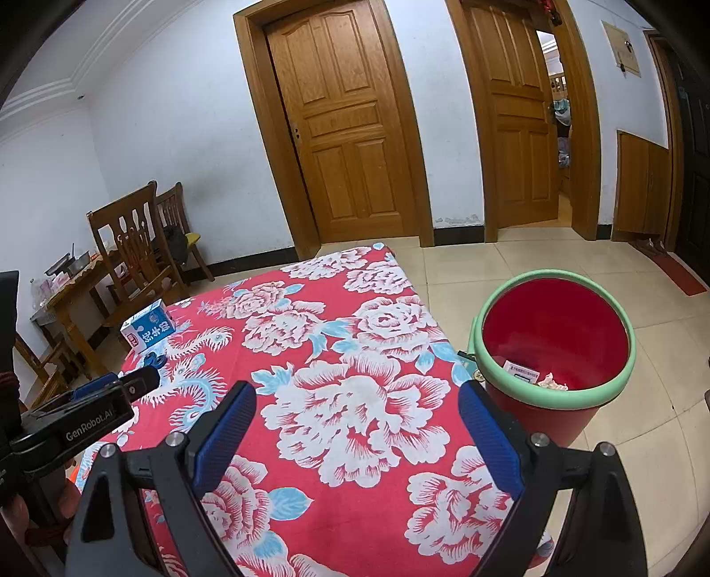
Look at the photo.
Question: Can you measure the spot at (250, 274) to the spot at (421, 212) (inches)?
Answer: Approximately 53.4 inches.

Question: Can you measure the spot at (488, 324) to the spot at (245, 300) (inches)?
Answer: Approximately 16.4 inches.

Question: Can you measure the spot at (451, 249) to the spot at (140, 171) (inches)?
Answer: Approximately 106.8 inches.

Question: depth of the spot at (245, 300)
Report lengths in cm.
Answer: Approximately 47.7 centimeters.

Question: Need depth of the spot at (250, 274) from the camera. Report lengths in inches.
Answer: Approximately 80.3 inches.

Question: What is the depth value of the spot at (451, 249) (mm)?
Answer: Approximately 1678 millimeters.

